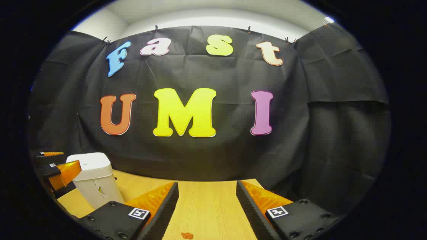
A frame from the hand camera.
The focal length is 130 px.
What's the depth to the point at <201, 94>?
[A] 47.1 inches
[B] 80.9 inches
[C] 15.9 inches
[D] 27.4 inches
D
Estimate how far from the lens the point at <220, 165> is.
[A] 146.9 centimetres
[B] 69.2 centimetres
B
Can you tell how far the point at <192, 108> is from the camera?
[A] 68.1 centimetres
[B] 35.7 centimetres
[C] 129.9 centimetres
A
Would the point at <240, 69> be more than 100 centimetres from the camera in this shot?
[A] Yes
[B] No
B
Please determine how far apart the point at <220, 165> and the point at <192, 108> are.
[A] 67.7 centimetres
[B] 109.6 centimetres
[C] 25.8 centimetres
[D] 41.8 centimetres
D
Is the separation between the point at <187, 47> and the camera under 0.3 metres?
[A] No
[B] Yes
A
